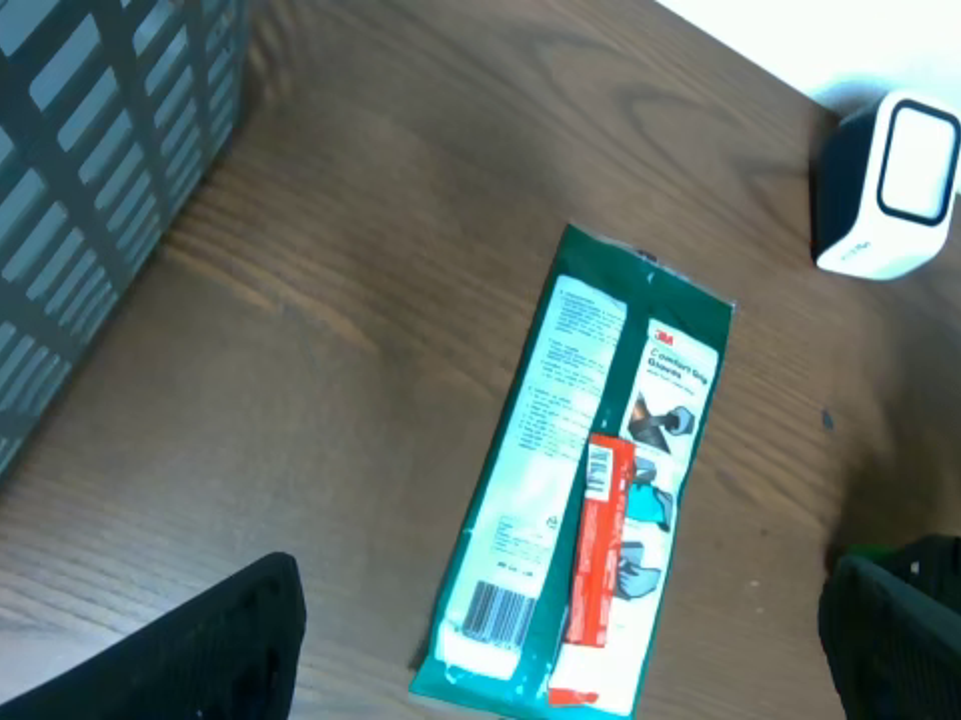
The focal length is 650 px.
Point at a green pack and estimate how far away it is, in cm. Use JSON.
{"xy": [625, 341], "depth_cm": 43.2}
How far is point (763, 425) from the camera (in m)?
0.474
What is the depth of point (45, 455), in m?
0.317
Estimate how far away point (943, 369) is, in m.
0.553
